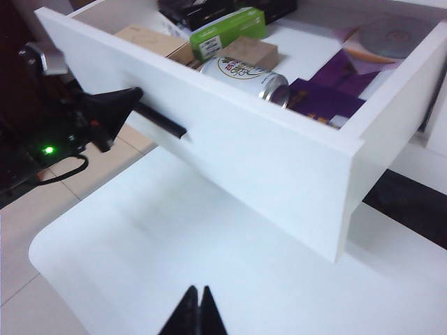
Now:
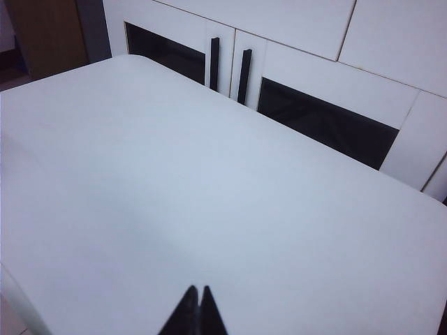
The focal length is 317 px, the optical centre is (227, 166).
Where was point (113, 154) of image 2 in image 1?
[201, 261]
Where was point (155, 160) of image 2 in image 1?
[238, 266]
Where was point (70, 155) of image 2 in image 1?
[166, 265]
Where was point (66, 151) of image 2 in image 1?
[162, 259]
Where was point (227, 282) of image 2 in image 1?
out of view
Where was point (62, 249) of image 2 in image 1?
out of view
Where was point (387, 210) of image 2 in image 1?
out of view
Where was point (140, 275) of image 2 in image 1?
out of view
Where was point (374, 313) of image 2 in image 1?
out of view
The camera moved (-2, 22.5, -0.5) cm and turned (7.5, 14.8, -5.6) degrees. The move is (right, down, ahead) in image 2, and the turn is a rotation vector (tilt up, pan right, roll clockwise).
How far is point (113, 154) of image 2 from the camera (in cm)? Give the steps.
Same point in image 1: (201, 261)
Lens distortion: small
Corrected for the turn = (201, 261) rotated by (-7.5, -14.8, 5.6) degrees = (98, 309)
Disparity in y = 309 - 154 = 155 px
Pixels from centre = 309 - 166 = 143 px
Depth = (focal length · move down - pixels from centre · move ahead) / disparity = (317 · 22.5 - 143 · (-0.5)) / 155 = (7132.5 - (-71.5)) / 155 = 7204 / 155 = 46.5 cm
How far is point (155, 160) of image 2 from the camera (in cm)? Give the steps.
Same point in image 1: (238, 266)
Lens distortion: small
Corrected for the turn = (238, 266) rotated by (-7.5, -14.8, 5.6) degrees = (140, 314)
Disparity in y = 314 - 160 = 154 px
Pixels from centre = 314 - 166 = 148 px
Depth = (focal length · move down - pixels from centre · move ahead) / disparity = (317 · 22.5 - 148 · (-0.5)) / 154 = (7132.5 - (-74)) / 154 = 7206.5 / 154 = 46.8 cm
